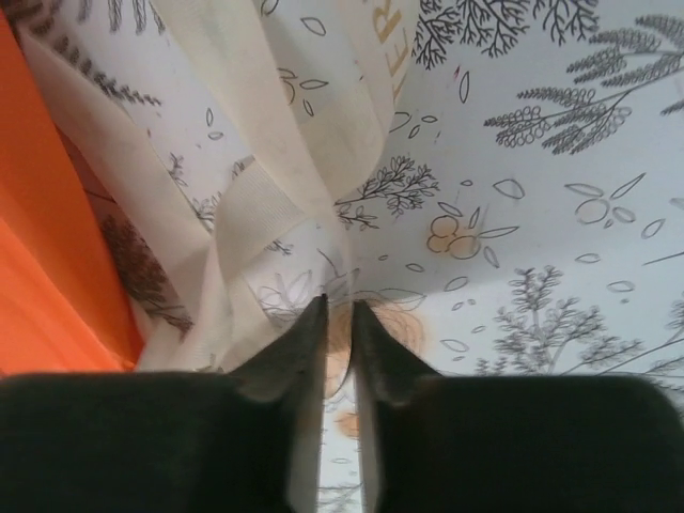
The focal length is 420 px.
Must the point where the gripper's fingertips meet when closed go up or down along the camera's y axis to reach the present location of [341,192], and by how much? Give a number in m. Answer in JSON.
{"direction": "up", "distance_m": 0.038}

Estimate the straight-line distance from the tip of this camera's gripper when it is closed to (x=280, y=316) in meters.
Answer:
0.028

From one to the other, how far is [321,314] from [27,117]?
0.325ft

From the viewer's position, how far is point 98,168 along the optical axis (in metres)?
0.142

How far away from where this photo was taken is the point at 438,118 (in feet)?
0.372

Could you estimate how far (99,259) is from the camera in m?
0.140

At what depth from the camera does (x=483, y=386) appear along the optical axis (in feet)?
0.112

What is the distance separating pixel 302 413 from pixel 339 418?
12.7 centimetres

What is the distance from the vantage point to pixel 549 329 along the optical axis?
0.143m

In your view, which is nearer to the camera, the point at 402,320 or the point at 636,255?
the point at 636,255

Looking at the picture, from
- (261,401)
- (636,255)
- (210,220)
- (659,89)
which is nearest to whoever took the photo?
(261,401)

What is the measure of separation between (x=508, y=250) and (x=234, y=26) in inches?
4.00

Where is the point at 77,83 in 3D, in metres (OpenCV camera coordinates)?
(-0.081, -0.052, 0.127)

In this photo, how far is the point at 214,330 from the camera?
0.164 m

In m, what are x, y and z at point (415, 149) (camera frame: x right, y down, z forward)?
(0.020, -0.030, 0.119)

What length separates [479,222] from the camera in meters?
0.127

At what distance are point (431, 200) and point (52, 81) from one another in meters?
0.121

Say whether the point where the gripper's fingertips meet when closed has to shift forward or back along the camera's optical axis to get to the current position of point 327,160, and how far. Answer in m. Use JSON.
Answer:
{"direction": "back", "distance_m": 0.024}

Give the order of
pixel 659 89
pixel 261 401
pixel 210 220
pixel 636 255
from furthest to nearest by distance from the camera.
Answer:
pixel 210 220 > pixel 636 255 > pixel 659 89 > pixel 261 401

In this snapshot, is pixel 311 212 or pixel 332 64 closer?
pixel 332 64

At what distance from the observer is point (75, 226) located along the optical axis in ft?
0.424

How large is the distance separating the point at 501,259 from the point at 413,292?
3.1 cm

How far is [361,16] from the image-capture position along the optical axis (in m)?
0.104

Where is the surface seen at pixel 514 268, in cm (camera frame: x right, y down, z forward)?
(5.4, 0.4, 13.3)

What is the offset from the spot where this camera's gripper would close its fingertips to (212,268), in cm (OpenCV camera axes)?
(-4.5, -1.4, 0.1)

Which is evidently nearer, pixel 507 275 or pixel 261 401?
pixel 261 401

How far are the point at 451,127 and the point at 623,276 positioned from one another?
71mm
